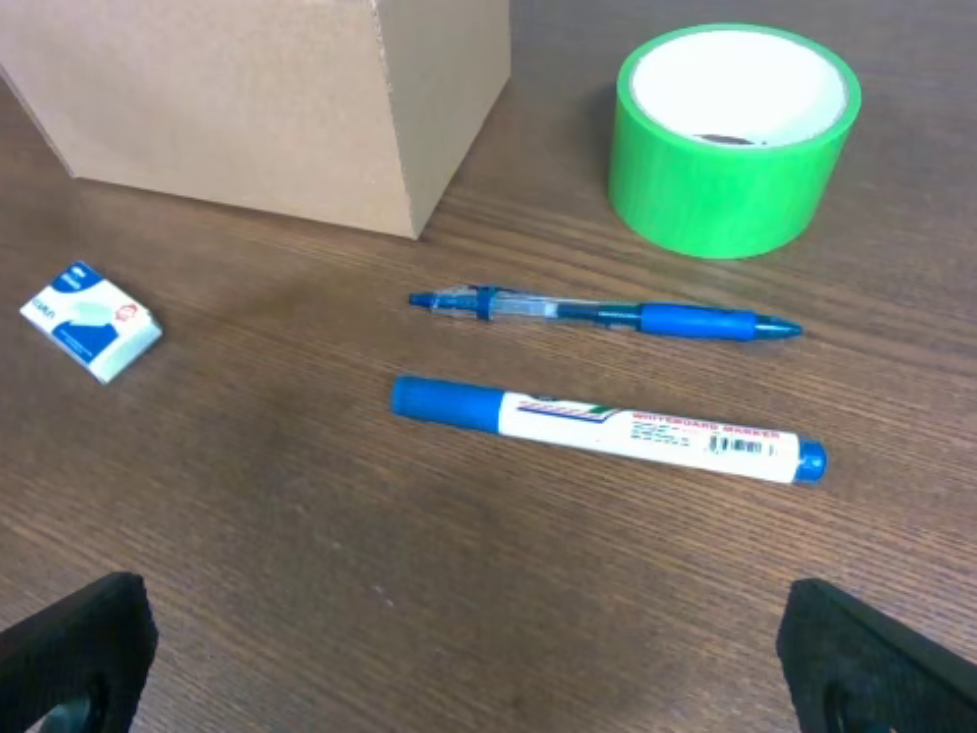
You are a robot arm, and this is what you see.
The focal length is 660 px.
<question>Tell me the sideways distance I'd have to cover to line up with the tape roll.</question>
<answer>4.7 inches to the right</answer>
<question>How far ahead of your fingertips is the tape roll, counting only the way the gripper faces?</question>
<answer>about 9.6 inches</answer>
<question>Relative to the gripper's current aim, how far over and up or down is the cardboard box at (x=296, y=108)?</question>
<answer>2.6 inches to the left / 2.2 inches up</answer>
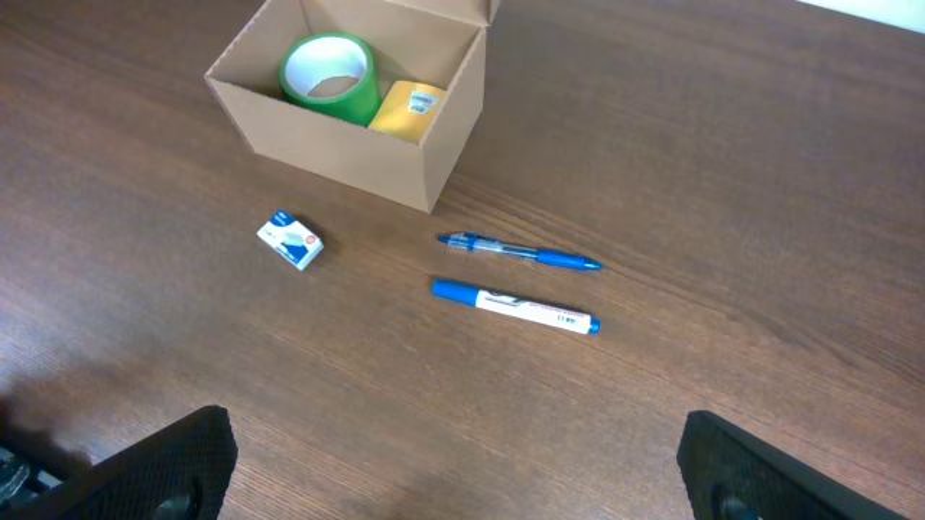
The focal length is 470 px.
<question>Tell me the sideways distance I'd have to cover to line up with the cardboard box at (x=422, y=35).</question>
<answer>1.4 inches to the left</answer>
<question>How far ahead of your fingertips is the cardboard box at (x=422, y=35), counting only the way the gripper faces?</question>
<answer>about 16.0 inches</answer>
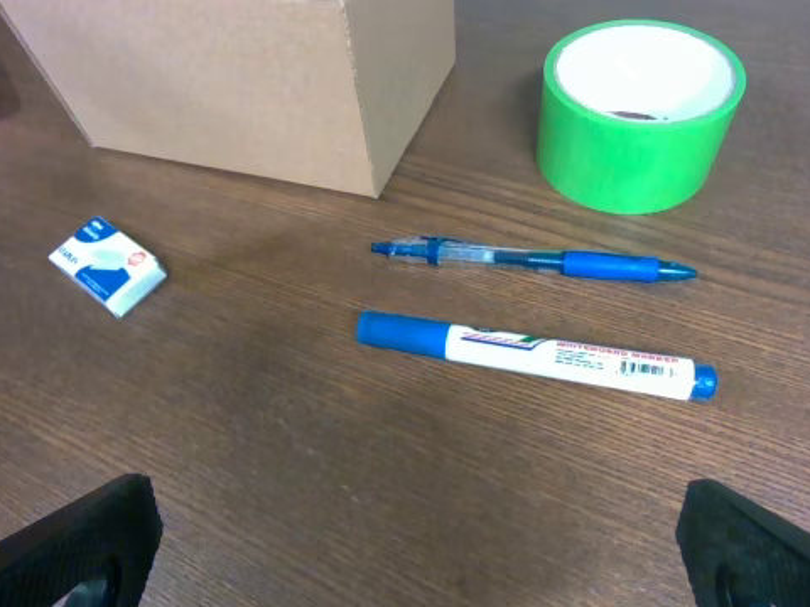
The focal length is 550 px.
<question>Tell me the sideways distance I'd have to cover to line up with the tape roll.</question>
<answer>4.7 inches to the right</answer>
<question>How far ahead of your fingertips is the tape roll, counting only the way the gripper faces?</question>
<answer>about 9.6 inches</answer>
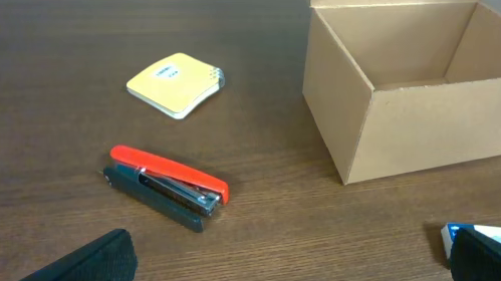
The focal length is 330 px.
<question>Tell me the sideways distance I'd have to cover to line up with the red stapler.</question>
<answer>3.6 inches to the left</answer>
<question>How far ahead of your fingertips is the red stapler, counting only the way the gripper faces?</question>
<answer>about 5.2 inches</answer>
